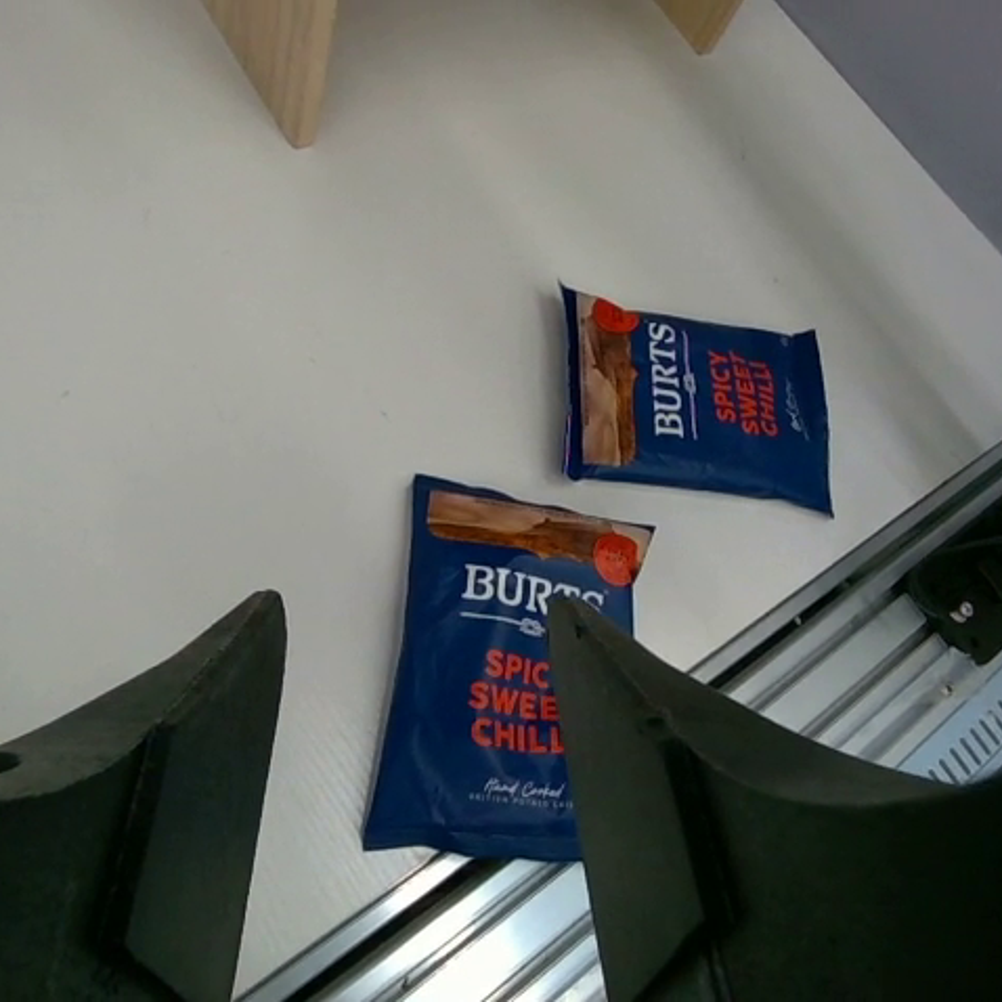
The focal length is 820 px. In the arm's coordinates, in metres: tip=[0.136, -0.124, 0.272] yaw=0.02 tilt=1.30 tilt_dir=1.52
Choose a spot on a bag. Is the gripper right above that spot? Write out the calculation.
Bag: pixel (474, 782)
Going straight down, the gripper lands at: (285, 774)
Error right in the picture ≈ 0.086 m
Error up in the picture ≈ -0.004 m
Picture right, in the arm's axes = (cos(yaw), sin(yaw)) = (cos(0.02), sin(0.02)) = (1.000, 0.020)
Picture up, in the arm's axes = (-sin(yaw), cos(yaw)) = (-0.020, 1.000)
Move = error right * picture right + error up * picture up = 0.086 * (1.000, 0.020) + (-0.004) * (-0.020, 1.000) = (0.086, -0.002) m
Goal = tip + move = (0.136, -0.124) + (0.086, -0.002) = (0.222, -0.126) m
Length of the move = sqrt(0.086^2 + (-0.002)^2) = 0.086 m
Lined up (within 0.02 m)? 0.086 >= 0.02, so no
